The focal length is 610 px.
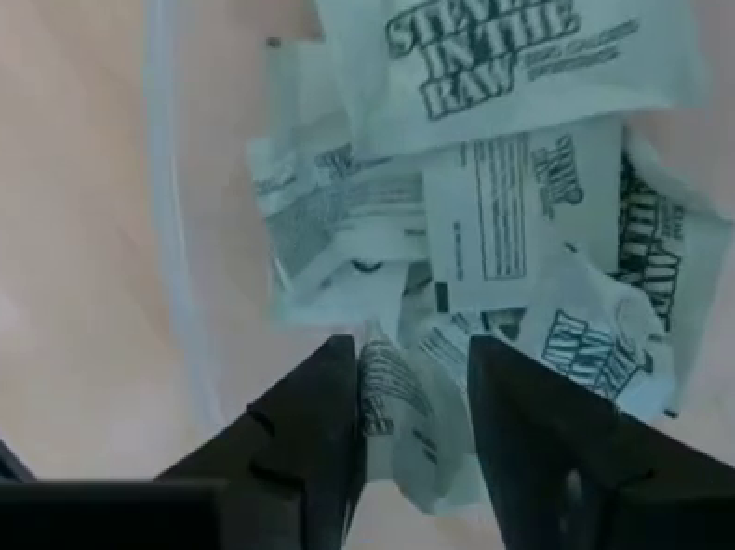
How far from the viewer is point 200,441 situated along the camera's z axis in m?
0.186

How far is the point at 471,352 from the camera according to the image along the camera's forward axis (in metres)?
0.105

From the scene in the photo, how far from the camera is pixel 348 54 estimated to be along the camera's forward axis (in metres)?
0.101

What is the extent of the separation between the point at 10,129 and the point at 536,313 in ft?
0.439

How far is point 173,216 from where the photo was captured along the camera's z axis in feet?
0.497

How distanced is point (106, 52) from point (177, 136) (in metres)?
0.024

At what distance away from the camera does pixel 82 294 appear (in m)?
0.168

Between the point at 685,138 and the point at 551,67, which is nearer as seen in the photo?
the point at 551,67

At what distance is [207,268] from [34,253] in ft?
0.169

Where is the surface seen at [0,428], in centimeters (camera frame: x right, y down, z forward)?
(-12.3, 5.1, 19.8)

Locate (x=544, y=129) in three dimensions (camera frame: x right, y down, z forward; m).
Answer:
(0.030, -0.025, 0.103)

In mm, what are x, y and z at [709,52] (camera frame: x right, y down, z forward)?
(66, -43, 116)

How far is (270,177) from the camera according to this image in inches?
4.67

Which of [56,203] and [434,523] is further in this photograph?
[434,523]

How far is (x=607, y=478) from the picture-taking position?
61 millimetres

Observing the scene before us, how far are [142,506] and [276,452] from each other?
0.099 feet

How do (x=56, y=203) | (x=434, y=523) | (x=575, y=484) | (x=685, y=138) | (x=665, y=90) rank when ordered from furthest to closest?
(x=434, y=523)
(x=56, y=203)
(x=685, y=138)
(x=665, y=90)
(x=575, y=484)

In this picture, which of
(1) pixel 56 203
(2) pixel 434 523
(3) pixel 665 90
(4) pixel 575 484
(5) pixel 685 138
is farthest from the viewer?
(2) pixel 434 523

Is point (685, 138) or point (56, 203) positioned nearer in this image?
point (685, 138)

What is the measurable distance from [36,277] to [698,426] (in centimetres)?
18.1

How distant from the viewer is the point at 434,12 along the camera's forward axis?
3.79 inches

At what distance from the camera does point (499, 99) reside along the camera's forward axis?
10.0 cm

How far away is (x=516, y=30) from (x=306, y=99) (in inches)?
1.59
